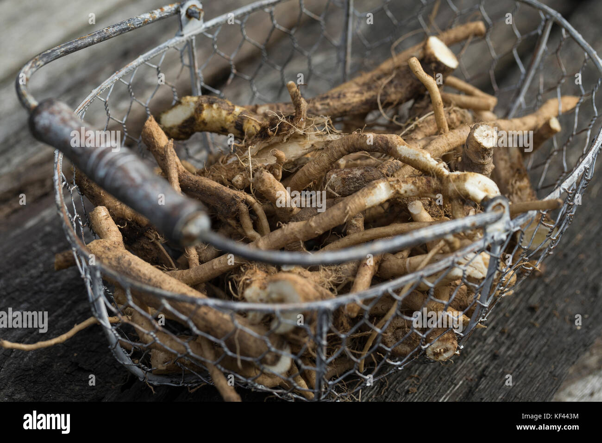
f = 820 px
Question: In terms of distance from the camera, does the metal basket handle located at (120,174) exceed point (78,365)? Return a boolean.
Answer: False

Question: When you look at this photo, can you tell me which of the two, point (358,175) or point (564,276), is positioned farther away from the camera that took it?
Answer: Point (564,276)

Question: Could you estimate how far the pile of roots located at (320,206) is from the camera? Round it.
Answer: 0.47 m

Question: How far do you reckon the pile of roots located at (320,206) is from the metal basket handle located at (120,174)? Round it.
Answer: 0.14 m

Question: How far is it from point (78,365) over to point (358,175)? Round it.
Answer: 0.21 m

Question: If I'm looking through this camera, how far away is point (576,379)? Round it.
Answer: 0.54 m

